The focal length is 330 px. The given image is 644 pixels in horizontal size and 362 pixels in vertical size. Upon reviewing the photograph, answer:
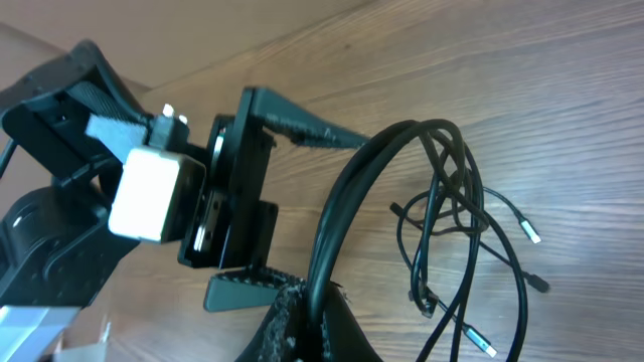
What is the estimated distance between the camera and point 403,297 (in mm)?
473

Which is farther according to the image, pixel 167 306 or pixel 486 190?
pixel 167 306

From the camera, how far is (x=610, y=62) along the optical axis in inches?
15.17

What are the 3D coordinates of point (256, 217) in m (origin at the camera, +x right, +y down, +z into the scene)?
(-0.046, 0.028, 0.240)

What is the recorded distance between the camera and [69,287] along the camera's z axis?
8.83 inches

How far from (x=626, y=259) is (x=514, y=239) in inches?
4.09

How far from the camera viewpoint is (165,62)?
86.2 centimetres

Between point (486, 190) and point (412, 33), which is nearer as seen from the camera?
point (486, 190)

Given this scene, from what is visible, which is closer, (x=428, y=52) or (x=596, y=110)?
(x=596, y=110)

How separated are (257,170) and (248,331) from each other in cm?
50.8

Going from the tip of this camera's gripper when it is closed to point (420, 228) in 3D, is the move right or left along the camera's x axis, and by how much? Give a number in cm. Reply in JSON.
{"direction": "right", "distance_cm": 14.7}

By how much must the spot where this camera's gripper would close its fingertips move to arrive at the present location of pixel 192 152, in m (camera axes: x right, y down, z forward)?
(-0.070, -0.050, 0.087)

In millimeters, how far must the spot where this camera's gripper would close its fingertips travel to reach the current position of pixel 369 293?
439

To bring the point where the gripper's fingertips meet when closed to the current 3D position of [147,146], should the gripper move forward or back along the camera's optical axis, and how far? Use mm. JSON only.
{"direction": "forward", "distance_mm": 54}

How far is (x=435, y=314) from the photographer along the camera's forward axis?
0.444 m

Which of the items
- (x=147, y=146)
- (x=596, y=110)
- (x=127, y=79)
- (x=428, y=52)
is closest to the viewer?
(x=147, y=146)

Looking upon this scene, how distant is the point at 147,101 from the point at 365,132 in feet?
2.574

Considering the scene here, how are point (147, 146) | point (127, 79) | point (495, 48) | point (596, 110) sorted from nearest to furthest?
1. point (147, 146)
2. point (596, 110)
3. point (495, 48)
4. point (127, 79)

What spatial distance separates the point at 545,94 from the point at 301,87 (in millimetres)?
415

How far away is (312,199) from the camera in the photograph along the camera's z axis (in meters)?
0.594

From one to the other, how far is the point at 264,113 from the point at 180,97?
815 mm

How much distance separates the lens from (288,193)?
630 millimetres

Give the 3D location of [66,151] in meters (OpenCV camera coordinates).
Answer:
(-0.162, -0.018, 0.207)

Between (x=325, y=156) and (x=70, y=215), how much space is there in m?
0.423

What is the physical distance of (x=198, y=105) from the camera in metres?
0.853

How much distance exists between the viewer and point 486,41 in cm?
47.0

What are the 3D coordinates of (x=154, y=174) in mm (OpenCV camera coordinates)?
(-73, -2, 144)
